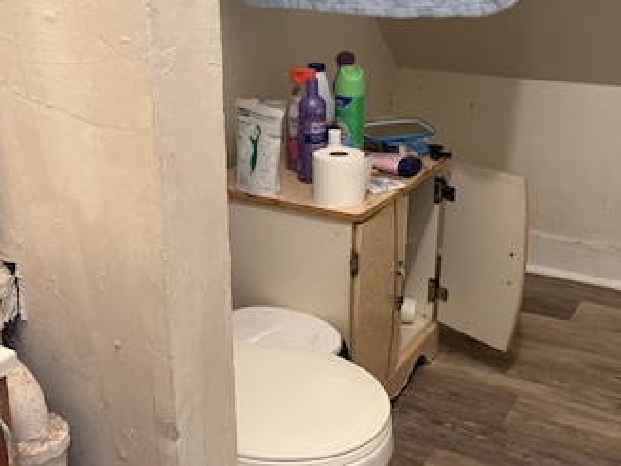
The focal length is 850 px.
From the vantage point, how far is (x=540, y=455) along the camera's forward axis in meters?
2.05

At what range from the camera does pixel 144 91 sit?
90cm

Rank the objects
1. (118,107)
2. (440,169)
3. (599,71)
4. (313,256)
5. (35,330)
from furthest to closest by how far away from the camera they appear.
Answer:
1. (599,71)
2. (440,169)
3. (313,256)
4. (35,330)
5. (118,107)

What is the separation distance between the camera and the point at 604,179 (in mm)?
2881

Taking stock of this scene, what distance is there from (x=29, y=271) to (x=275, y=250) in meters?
0.91

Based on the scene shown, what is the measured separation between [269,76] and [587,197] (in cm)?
126

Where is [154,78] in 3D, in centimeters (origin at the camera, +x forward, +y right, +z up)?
(90, -17, 16)

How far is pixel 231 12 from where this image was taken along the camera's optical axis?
2.11m

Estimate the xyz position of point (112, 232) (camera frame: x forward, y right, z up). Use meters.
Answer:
(1.00, -0.23, 0.00)

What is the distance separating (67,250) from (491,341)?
1580 millimetres

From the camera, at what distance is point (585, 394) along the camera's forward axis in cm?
230

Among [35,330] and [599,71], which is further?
[599,71]

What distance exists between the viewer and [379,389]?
1533mm

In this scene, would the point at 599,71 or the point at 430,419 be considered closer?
the point at 430,419

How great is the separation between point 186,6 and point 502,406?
5.32 ft

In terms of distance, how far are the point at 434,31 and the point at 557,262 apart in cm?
92

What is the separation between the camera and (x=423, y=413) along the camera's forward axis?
7.23ft

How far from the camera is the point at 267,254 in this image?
1.98m

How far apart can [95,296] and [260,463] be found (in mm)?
463

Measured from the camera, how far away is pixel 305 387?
153cm

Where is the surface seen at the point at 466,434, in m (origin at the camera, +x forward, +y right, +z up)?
(2.12, 0.39, -0.50)

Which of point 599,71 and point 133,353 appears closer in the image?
point 133,353

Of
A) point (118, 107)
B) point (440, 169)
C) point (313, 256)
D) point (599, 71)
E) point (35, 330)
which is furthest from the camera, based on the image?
point (599, 71)
